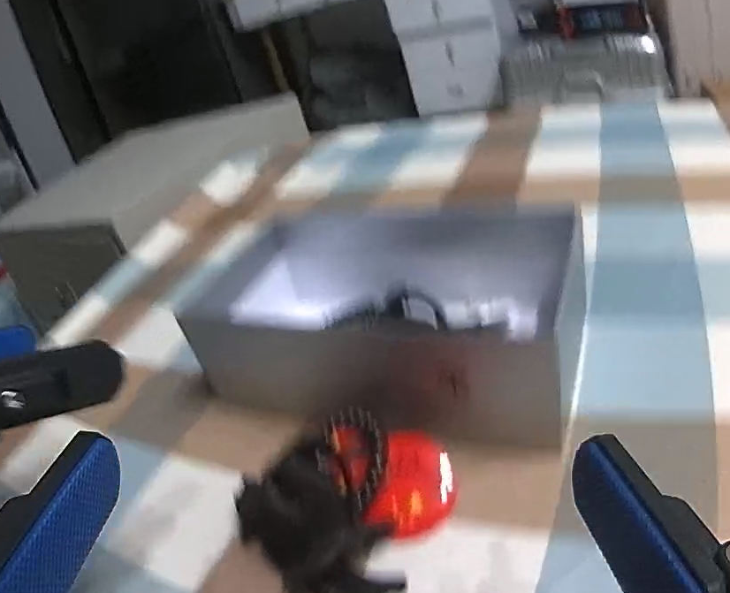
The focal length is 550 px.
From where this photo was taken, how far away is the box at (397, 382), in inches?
8.6 inches.

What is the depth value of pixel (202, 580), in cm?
19.8 centimeters.

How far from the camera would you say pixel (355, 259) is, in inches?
12.4 inches.

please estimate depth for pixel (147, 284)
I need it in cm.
45.6 centimeters.

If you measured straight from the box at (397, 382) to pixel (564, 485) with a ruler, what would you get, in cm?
8.0 centimeters.

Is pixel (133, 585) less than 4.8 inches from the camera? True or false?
False.

